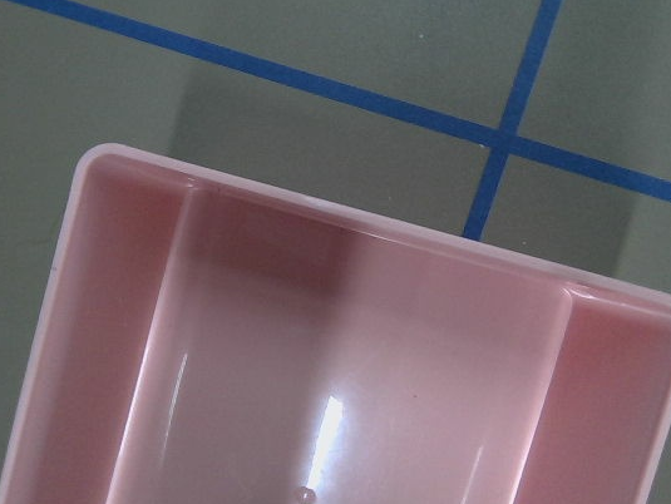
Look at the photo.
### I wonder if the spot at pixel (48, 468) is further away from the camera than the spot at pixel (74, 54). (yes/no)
no

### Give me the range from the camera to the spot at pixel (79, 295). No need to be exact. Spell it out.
two hundred fifty-one millimetres

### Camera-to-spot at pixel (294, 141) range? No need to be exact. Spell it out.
three hundred twenty millimetres

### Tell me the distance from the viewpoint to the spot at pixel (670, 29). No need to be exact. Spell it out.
three hundred one millimetres

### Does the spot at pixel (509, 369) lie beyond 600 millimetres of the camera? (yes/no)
no

